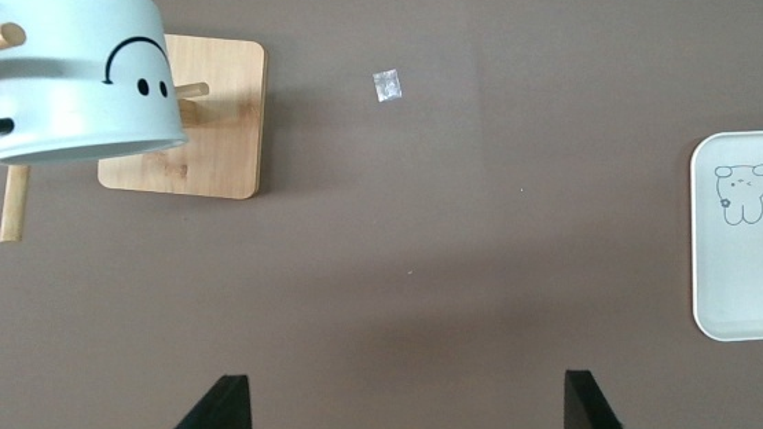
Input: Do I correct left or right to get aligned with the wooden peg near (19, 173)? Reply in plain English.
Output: With the gripper as reference, the wooden peg near (19, 173) sits to the left.
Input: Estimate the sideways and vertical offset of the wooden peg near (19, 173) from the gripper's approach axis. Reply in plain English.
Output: To line the gripper up with the wooden peg near (19, 173) in its own frame, it should move 0.241 metres to the left and 0.055 metres up.
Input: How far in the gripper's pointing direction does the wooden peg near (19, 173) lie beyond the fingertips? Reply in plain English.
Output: In the pointing direction, the distance still to close between the jaws and the wooden peg near (19, 173) is 0.153 metres.
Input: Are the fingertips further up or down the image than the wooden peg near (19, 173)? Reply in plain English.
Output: In the image, the fingertips appear further down.
